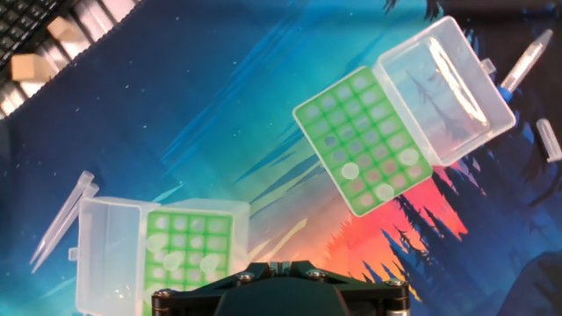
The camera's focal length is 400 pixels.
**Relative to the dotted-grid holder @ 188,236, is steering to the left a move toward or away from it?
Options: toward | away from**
toward

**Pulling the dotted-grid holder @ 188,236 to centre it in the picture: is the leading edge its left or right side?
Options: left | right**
right

